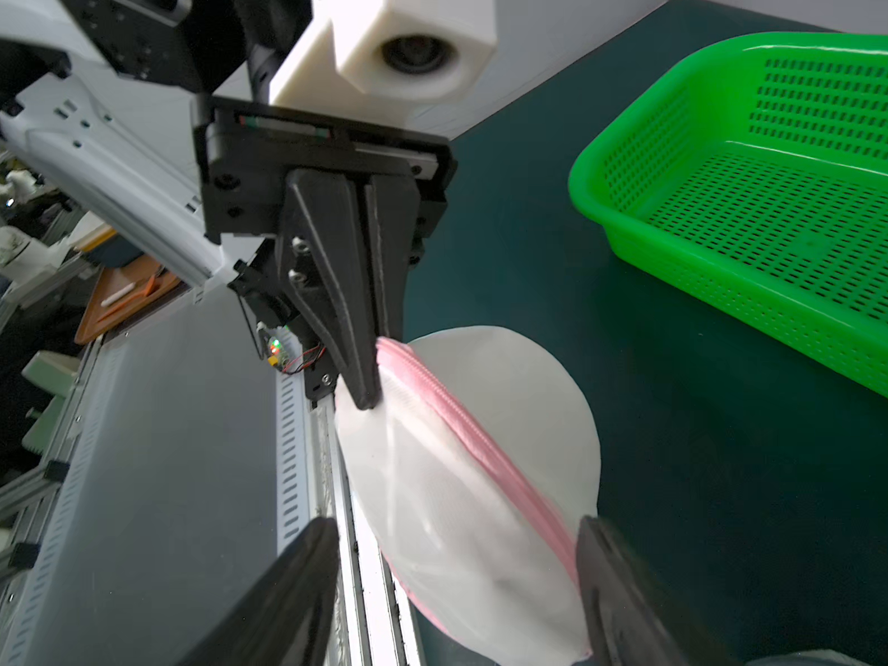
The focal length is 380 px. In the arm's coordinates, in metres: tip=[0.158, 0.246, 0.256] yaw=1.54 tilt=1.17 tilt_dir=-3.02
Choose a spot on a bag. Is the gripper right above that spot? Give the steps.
Bag: at (471, 464)
Where the gripper would land: (470, 551)
Offset right in the picture ≈ 0.004 m
Offset up in the picture ≈ 0.018 m
Picture right, in the arm's axes = (cos(yaw), sin(yaw)) = (cos(1.54), sin(1.54)) = (0.031, 1.000)
Picture up, in the arm's axes = (-sin(yaw), cos(yaw)) = (-1.000, 0.031)
Move = offset right × picture right + offset up × picture up = 0.004 × (0.031, 1.000) + 0.018 × (-1.000, 0.031) = (-0.018, 0.005) m
Target = tip + move = (0.158, 0.246) + (-0.018, 0.005) = (0.140, 0.251) m
Distance to move = √((-0.018)² + 0.005²) = 0.019 m
Lined up (within 0.02 m)? 0.019 < 0.02, so yes
